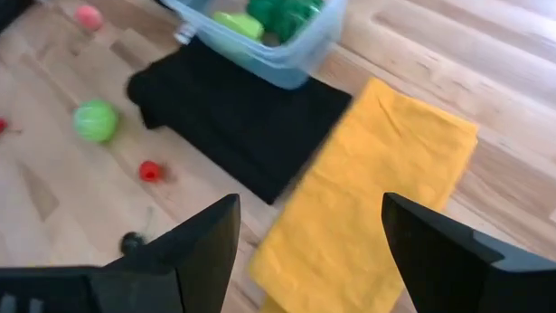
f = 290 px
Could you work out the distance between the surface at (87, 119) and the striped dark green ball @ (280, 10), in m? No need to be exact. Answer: 0.26 meters
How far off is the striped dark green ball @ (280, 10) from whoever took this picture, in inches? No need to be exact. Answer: 12 inches
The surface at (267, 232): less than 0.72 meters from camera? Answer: yes
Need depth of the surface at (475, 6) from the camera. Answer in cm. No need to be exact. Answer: 31 centimeters
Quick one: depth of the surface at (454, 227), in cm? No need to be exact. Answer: 7 centimeters
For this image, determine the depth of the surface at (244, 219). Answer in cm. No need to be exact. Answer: 30 centimeters
